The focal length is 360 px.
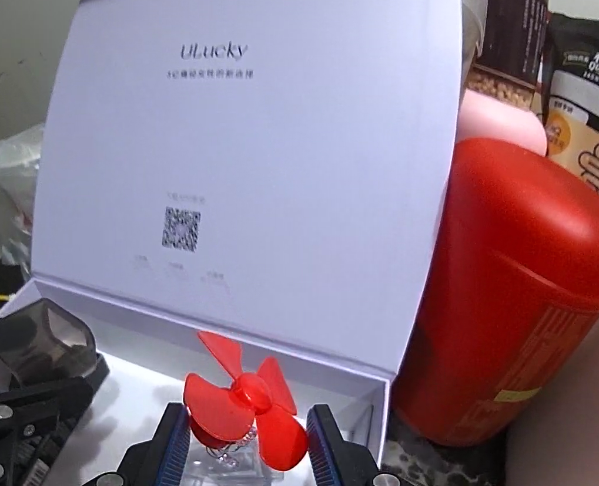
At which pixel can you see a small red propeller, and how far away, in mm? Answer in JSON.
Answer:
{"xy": [250, 404], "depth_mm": 103}

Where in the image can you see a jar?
(509, 5)

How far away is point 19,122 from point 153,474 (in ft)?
1.93

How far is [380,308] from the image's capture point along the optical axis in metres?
0.15

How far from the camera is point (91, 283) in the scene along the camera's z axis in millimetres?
175

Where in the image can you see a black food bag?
(597, 111)

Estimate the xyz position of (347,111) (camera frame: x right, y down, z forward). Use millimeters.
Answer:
(21, -56, 146)

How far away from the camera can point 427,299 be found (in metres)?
0.16

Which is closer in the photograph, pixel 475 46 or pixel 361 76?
pixel 361 76

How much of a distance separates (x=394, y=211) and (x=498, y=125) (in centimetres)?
10.5

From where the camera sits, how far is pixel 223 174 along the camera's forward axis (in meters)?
0.16

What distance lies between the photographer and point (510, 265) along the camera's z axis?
0.383 ft

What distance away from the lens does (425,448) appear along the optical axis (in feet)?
0.58

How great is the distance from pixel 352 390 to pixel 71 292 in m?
0.17

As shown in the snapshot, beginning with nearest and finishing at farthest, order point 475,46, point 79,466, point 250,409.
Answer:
point 250,409 < point 79,466 < point 475,46

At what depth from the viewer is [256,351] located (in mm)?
162

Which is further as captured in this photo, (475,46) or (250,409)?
(475,46)

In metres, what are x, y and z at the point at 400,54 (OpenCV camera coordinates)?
(0.046, -0.084, 0.140)

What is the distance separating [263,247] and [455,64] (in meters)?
0.12

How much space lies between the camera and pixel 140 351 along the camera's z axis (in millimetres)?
190
